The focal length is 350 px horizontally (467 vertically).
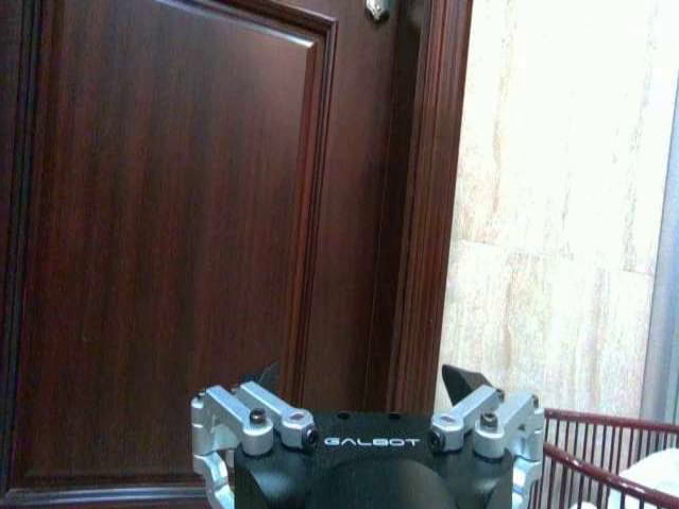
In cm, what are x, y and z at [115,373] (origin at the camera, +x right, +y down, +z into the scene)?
(-36.6, 14.7, 57.0)

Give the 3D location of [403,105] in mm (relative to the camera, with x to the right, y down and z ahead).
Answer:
(115, -197, 612)

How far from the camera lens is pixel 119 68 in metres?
0.548

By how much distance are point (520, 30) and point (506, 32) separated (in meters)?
0.030

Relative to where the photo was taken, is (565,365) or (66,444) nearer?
(66,444)

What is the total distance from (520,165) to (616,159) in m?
0.230

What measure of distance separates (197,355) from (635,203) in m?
0.872

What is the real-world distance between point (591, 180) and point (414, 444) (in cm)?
70.4

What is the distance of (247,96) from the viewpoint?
1.966 ft

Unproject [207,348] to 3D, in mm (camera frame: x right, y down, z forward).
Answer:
(-227, 122, 605)

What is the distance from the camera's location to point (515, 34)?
60.2 cm

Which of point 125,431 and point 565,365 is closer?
point 125,431

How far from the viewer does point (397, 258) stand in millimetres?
575

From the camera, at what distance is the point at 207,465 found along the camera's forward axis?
0.570 feet

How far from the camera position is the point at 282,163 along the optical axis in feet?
2.033

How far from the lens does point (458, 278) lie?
0.586m

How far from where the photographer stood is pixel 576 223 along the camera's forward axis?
646 millimetres

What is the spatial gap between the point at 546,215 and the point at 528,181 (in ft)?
0.203

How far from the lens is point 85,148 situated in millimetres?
541

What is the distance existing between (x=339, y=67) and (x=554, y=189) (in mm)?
430

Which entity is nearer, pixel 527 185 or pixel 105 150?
pixel 105 150
